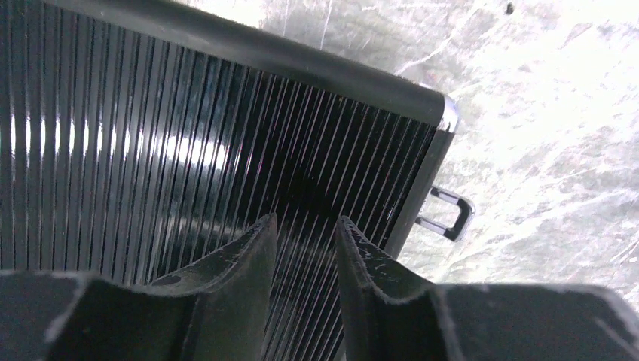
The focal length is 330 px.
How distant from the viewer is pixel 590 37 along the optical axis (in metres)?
0.20

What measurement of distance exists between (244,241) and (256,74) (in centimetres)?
6.5

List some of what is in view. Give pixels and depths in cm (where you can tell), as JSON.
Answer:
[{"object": "silver latch", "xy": [453, 214]}, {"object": "lid", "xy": [188, 150], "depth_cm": 13.6}]

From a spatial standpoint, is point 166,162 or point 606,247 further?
point 606,247

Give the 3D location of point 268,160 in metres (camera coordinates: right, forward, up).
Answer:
(-0.022, 0.141, 0.010)

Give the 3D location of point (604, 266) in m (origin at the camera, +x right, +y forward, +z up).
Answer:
(0.255, 0.286, -0.075)

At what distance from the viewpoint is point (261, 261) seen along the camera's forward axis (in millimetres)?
106

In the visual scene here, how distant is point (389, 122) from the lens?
14.1 centimetres

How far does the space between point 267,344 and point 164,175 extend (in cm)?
11.0

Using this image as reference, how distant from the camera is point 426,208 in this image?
0.24 metres

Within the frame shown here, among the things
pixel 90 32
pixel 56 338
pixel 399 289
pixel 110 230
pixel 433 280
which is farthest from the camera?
pixel 433 280

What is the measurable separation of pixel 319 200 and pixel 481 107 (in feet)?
0.45

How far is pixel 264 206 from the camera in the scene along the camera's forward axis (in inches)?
5.87

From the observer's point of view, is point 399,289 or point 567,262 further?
point 567,262

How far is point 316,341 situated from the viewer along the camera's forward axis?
185mm

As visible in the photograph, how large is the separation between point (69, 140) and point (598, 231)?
1.204ft

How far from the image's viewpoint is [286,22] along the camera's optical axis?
0.18 metres

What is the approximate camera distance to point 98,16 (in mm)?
112
